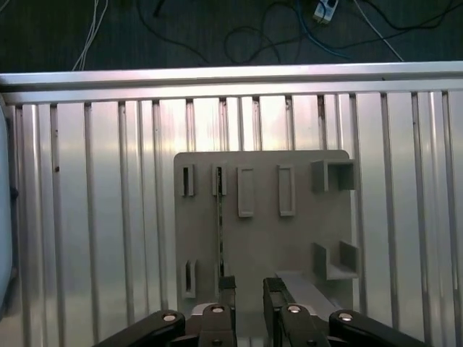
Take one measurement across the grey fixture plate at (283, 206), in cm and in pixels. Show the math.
Physical span ≈ 20.4 cm
Opposite edges: (176, 234), (351, 230)
Span in pixels = √((351 - 176)² + (234 - 230)²) = 175 px
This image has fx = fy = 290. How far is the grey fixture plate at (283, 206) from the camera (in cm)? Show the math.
Depth = focal length × physical span / span in pixels = 290 × 20.4 / 175 = 33.8 cm
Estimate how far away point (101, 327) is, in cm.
32.9
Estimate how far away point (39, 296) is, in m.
0.327
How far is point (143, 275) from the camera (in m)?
0.333
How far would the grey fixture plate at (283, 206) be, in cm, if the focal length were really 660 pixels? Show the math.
Depth = focal length × physical span / span in pixels = 660 × 20.4 / 175 = 76.9 cm
